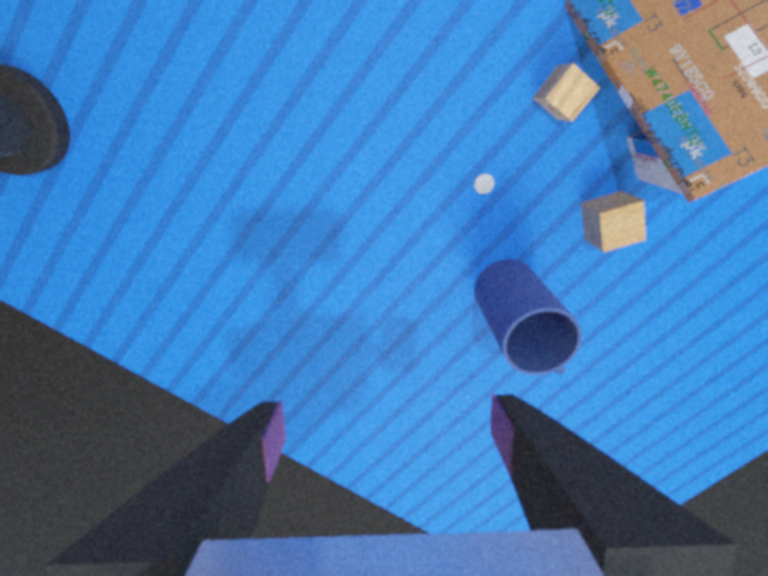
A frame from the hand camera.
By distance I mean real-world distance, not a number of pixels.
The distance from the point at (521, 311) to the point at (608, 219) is 5 in.
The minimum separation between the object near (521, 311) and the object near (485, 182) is 3 in.
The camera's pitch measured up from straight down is 25°.
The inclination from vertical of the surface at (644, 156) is 0°.
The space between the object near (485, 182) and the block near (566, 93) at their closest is 3 in.
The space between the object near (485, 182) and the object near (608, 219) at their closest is 4 in.
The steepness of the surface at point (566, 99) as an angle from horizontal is 0°.
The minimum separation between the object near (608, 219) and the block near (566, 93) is 3 in.
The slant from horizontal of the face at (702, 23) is 34°.
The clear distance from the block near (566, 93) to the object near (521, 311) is 5 in.
